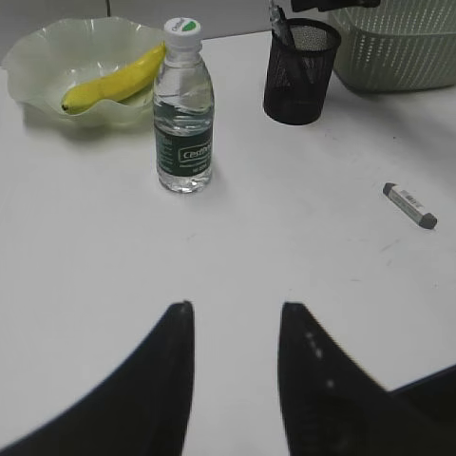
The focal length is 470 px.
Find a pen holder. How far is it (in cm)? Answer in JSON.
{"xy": [298, 73], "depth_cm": 53.9}
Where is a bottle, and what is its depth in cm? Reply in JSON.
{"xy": [182, 83], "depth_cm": 40.9}
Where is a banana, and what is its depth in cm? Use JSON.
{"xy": [117, 85], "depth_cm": 56.5}
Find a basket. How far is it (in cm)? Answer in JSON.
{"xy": [402, 45], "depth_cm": 58.3}
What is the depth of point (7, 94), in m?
0.60
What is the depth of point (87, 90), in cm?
52.3
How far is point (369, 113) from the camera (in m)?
0.62
